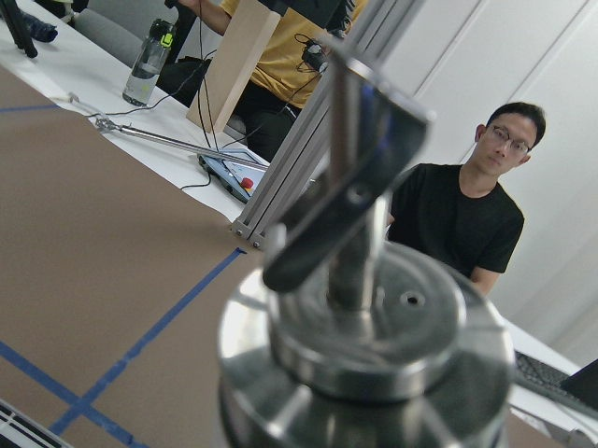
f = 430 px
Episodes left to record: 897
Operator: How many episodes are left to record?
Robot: 897 episodes
Operator: the depth at point column 332, row 327? Roughly is fine. Tell me briefly.
Robot: Close to 5 in.
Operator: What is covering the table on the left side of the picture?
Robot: Brown paper or board with blue tape
Operator: Between the point near column 365, row 187 and point column 228, row 193, which is nearer the lens? Tell me briefly.
Robot: the point near column 365, row 187
Operator: Can you tell me which is farther away, point column 552, row 370 or the person near column 467, row 225? Tell me briefly.
Robot: the person near column 467, row 225
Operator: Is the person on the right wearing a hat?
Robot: No
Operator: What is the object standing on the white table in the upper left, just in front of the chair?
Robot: A clear water bottle
